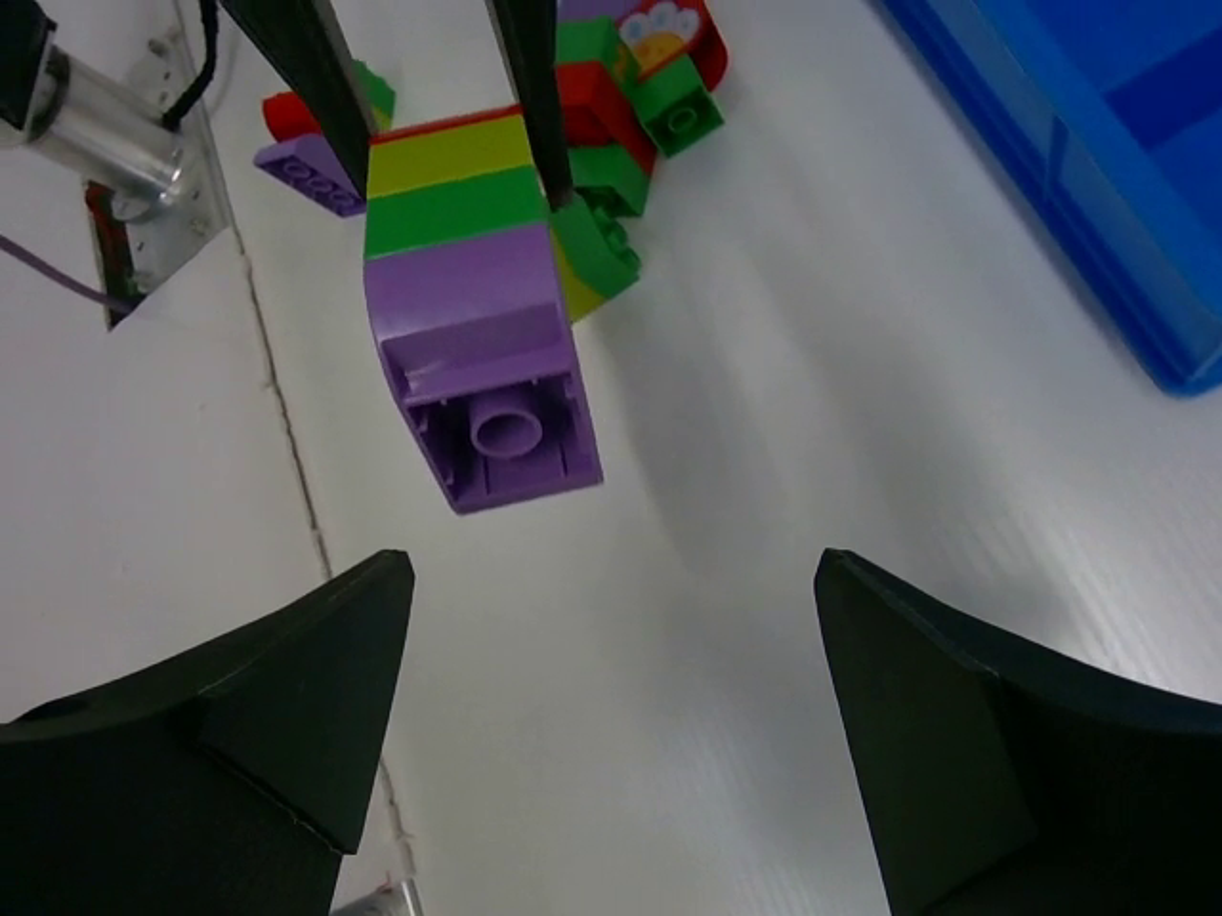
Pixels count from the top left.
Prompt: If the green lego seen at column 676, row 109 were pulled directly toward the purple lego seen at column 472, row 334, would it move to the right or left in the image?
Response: left

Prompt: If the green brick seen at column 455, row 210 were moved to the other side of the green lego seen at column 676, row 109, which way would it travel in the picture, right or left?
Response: right

